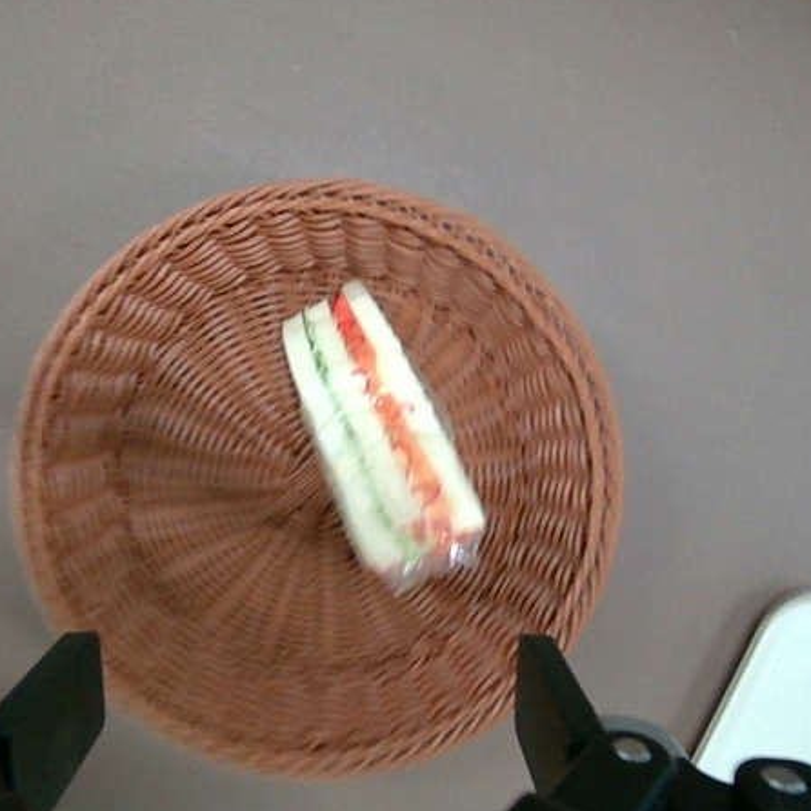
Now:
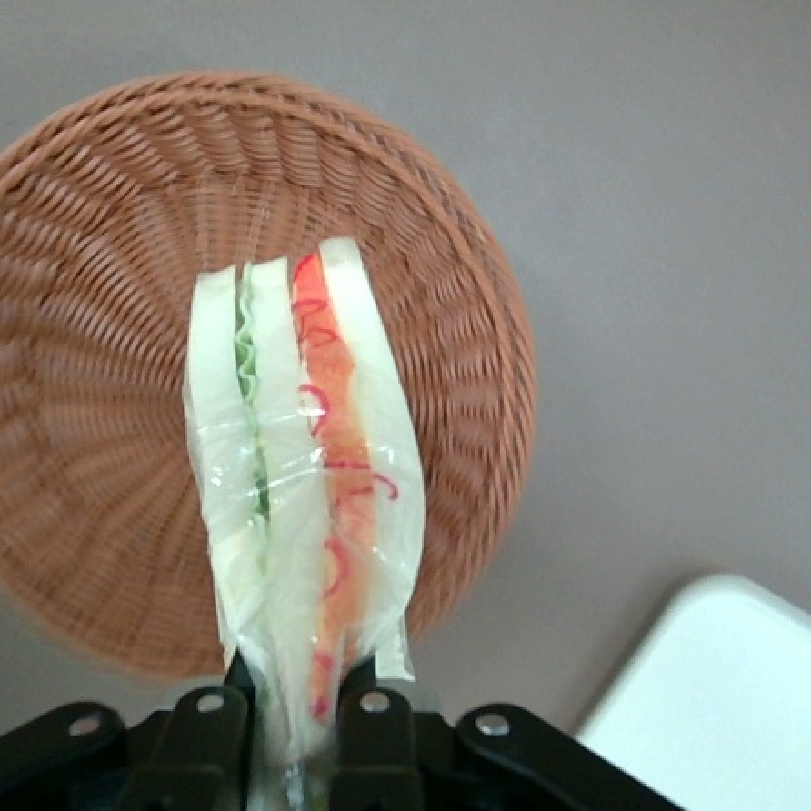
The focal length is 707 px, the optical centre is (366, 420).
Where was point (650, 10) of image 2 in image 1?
[662, 77]
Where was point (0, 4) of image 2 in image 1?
[62, 142]
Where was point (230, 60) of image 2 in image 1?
[281, 166]
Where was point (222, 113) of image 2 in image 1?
[294, 219]
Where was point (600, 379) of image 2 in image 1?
[665, 418]
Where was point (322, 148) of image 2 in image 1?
[389, 239]
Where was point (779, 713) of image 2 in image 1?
out of view
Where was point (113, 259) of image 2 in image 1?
[190, 364]
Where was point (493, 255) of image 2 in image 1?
[565, 318]
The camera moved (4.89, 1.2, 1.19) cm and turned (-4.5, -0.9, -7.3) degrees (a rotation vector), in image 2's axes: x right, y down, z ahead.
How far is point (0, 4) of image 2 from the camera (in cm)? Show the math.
Same point in image 1: (62, 142)
Lens distortion: small
Corrected for the turn = (62, 142) rotated by (4.5, 0.9, 7.3) degrees = (106, 40)
Disparity in x = 106 - 0 = 106 px
Pixels from centre = 106 - 366 = -260 px
Depth = (focal length * move right - pixels from centre * move ahead) / disparity = (707 * 4.89 - (-260) * 1.19) / 106 = (3457.23 - (-309.4)) / 106 = 3766.63 / 106 = 35.5 cm
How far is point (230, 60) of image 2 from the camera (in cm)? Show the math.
Same point in image 1: (281, 166)
Lens distortion: small
Corrected for the turn = (281, 166) rotated by (4.5, 0.9, 7.3) degrees = (327, 93)
Disparity in x = 327 - 230 = 97 px
Pixels from centre = 327 - 366 = -39 px
Depth = (focal length * move right - pixels from centre * move ahead) / disparity = (707 * 4.89 - (-39) * 1.19) / 97 = (3457.23 - (-46.41)) / 97 = 3503.64 / 97 = 36.1 cm
